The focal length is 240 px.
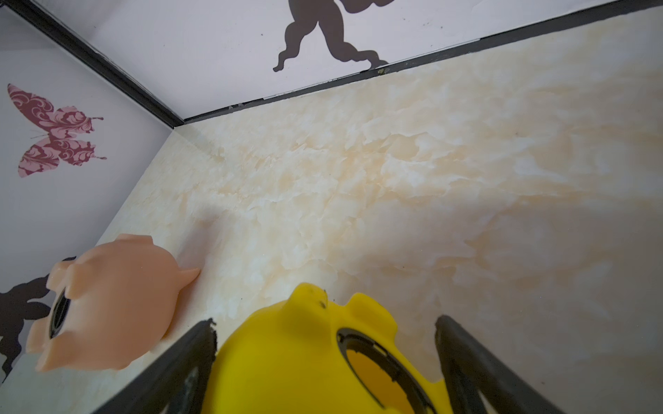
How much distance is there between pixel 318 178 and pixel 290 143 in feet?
0.284

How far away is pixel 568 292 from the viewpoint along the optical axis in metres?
0.124

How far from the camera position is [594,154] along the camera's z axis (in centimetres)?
14.4

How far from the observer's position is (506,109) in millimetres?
183

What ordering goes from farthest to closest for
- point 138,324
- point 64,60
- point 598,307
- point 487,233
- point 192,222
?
point 64,60 > point 192,222 > point 138,324 > point 487,233 > point 598,307

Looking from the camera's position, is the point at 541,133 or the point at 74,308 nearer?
the point at 541,133

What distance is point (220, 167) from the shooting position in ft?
1.258

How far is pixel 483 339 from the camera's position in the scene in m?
0.132

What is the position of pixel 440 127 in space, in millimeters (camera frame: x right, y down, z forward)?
(95, -65, 206)

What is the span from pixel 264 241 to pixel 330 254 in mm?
87

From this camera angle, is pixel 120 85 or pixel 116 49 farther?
pixel 120 85

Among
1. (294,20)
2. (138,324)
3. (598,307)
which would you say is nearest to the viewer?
(598,307)

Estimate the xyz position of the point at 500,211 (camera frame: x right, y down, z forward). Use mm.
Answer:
(109, 2, 155)

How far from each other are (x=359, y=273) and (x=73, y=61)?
79.1 cm

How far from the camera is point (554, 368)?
0.116 metres

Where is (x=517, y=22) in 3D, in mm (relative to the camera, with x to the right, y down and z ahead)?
(183, -169, 231)

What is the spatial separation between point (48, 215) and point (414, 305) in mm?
790

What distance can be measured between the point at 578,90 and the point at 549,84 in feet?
0.058

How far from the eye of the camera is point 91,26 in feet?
1.537

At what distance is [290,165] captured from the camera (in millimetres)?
291

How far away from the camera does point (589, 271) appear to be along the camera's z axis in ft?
0.406

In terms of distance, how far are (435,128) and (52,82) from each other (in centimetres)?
79.4
